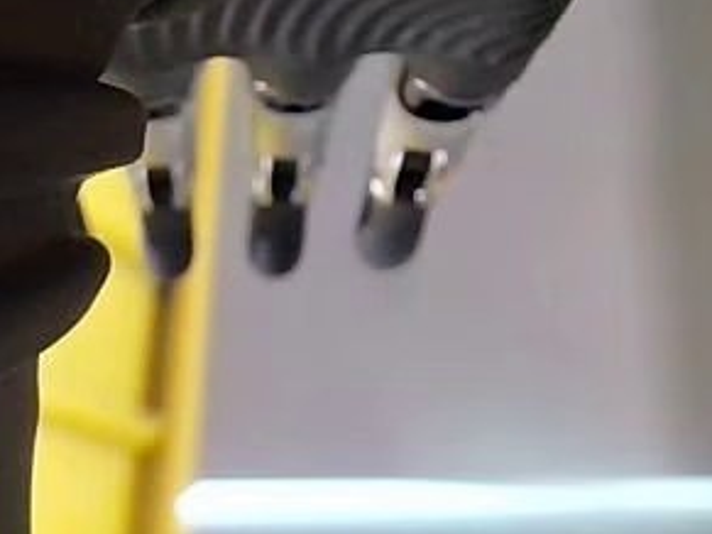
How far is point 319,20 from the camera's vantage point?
97 mm

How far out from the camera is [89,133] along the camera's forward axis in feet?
0.213

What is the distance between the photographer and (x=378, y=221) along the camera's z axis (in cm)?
17.7

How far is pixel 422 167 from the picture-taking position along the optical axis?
0.161 metres

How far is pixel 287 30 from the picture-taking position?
0.097 metres

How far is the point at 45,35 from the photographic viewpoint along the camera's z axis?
5.7cm

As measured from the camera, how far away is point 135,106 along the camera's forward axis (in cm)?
7.2

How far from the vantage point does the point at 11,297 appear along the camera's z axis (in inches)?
2.38
